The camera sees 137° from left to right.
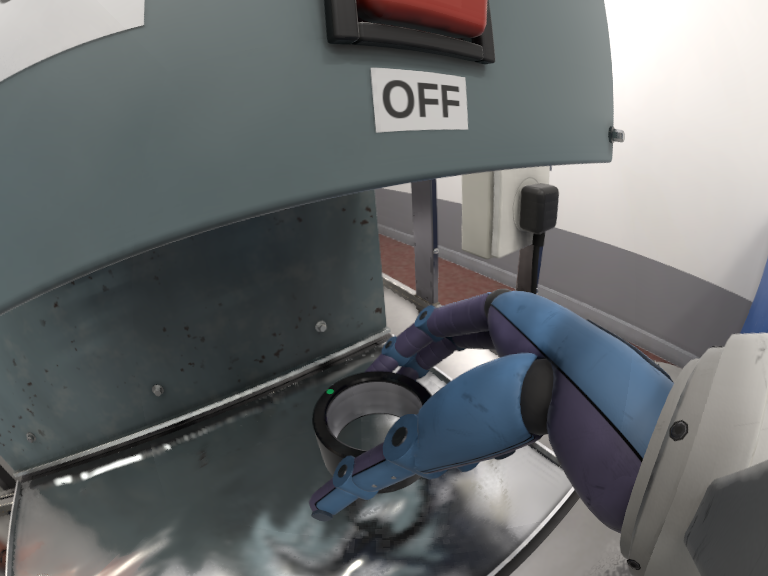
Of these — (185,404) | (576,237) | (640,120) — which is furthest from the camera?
(576,237)

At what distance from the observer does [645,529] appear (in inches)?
1.26

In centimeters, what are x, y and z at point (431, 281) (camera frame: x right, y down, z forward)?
(7.4, -1.0, 49.3)

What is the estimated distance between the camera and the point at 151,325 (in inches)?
7.78

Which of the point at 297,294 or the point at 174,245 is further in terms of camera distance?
the point at 297,294

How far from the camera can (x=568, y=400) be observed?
64 millimetres

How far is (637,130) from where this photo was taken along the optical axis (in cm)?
106.8

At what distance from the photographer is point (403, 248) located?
9.604ft

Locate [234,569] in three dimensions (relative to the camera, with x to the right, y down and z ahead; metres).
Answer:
(-0.093, 0.174, 0.128)

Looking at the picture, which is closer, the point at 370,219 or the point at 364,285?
the point at 370,219

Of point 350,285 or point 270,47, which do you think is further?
point 350,285

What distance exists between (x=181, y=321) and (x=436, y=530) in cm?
23.2

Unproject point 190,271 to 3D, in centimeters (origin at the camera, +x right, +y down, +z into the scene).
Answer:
(-14.2, -1.2, 20.5)

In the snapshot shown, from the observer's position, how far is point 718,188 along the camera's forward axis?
811 millimetres

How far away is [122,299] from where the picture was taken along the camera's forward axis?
7.03 inches

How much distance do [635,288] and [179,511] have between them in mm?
1922

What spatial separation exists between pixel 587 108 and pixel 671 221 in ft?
5.494

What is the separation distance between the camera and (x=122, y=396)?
19.5 cm

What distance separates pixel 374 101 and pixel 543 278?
82.99 inches

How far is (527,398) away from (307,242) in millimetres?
214

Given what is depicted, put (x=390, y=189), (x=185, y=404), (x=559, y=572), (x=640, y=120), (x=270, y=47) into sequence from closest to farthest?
(x=270, y=47) → (x=559, y=572) → (x=185, y=404) → (x=640, y=120) → (x=390, y=189)

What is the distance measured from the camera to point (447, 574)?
0.421 ft

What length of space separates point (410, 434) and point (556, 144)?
0.104m
